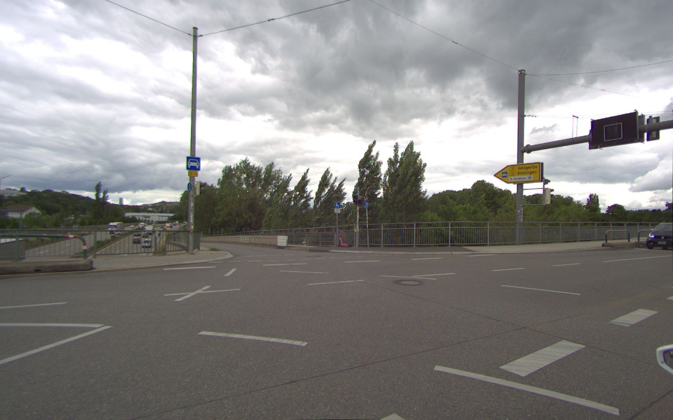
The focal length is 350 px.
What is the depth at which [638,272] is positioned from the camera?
9.94m

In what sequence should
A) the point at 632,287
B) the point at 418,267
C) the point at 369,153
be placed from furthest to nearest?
the point at 369,153 → the point at 418,267 → the point at 632,287

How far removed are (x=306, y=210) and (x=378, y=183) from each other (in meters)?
12.4

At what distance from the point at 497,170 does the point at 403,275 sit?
1560cm

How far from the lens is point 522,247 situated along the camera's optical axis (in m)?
16.9

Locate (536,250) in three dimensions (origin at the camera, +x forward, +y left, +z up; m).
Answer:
(16.53, -9.46, -1.73)

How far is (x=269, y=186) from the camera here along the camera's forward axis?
75.8m

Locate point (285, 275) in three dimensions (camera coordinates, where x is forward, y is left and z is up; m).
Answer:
(9.22, 1.44, -1.62)

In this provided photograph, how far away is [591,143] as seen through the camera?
17748 mm

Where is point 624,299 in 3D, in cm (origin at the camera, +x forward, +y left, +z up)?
(664, -550, -161)

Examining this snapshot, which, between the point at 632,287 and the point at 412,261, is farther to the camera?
the point at 412,261

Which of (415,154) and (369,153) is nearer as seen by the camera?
(415,154)

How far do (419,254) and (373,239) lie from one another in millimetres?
9679

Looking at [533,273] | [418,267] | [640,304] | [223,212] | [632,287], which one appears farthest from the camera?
[223,212]

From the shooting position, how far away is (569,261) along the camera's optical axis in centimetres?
1219

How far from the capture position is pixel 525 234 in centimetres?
2491

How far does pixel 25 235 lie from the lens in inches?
375

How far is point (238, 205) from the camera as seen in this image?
52.1 metres

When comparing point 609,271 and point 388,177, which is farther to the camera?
point 388,177

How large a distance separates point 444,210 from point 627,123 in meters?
15.2

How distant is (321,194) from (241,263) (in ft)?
63.4

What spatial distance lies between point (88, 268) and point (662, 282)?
1513cm

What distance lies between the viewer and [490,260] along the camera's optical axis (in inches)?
501
